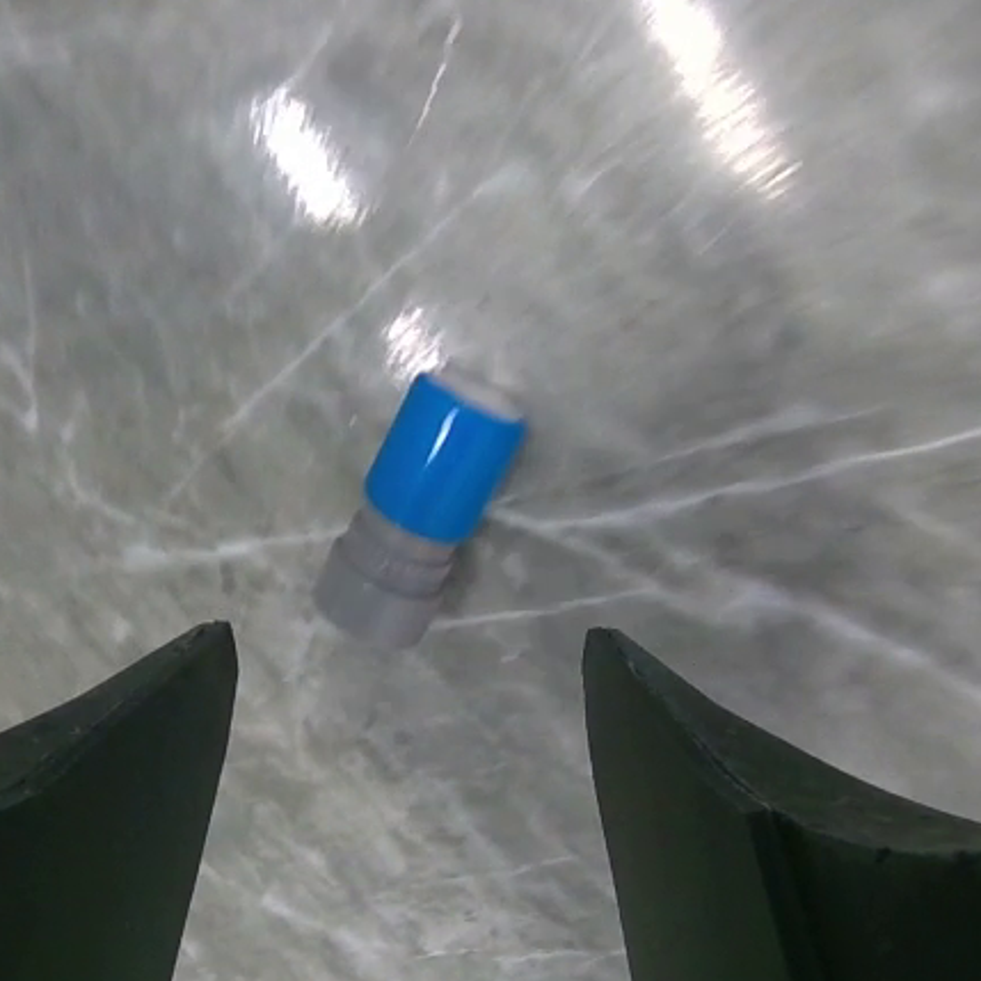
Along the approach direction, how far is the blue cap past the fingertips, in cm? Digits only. 5.6
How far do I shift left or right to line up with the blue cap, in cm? 0.9 right
